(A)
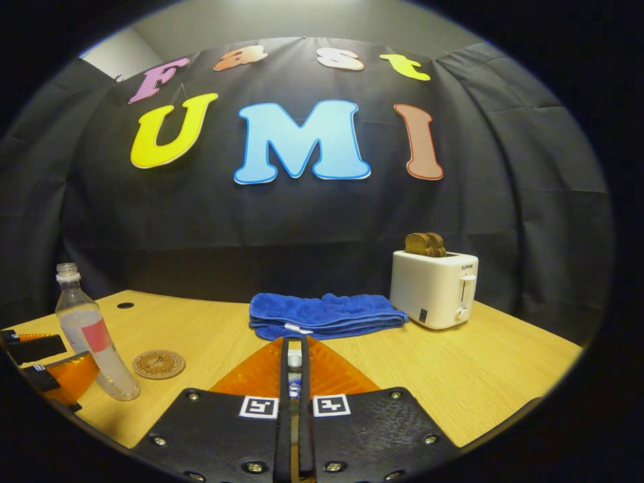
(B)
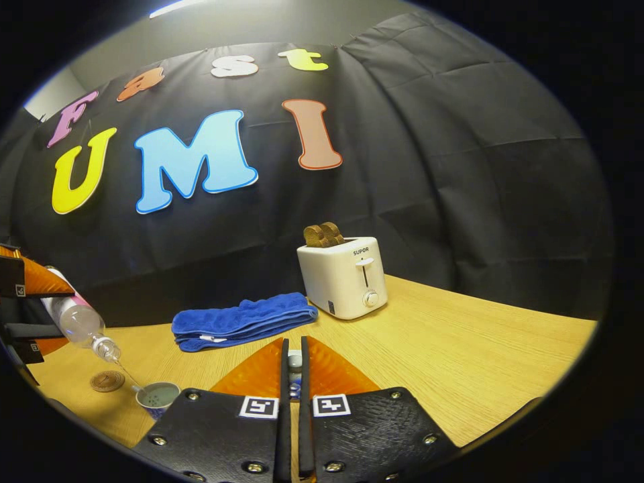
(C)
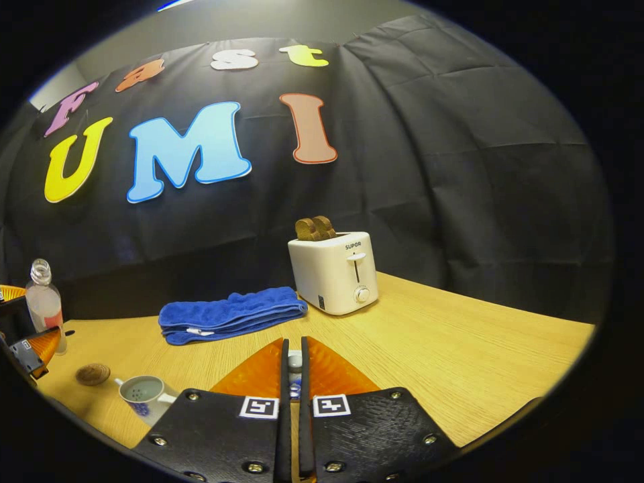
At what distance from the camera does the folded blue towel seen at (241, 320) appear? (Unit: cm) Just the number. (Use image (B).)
41.7
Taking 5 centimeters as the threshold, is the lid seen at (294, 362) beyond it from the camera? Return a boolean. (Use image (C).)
True
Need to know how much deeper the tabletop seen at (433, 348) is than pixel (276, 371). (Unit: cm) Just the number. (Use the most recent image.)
13.2
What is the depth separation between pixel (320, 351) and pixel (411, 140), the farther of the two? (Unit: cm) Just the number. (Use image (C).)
46.3
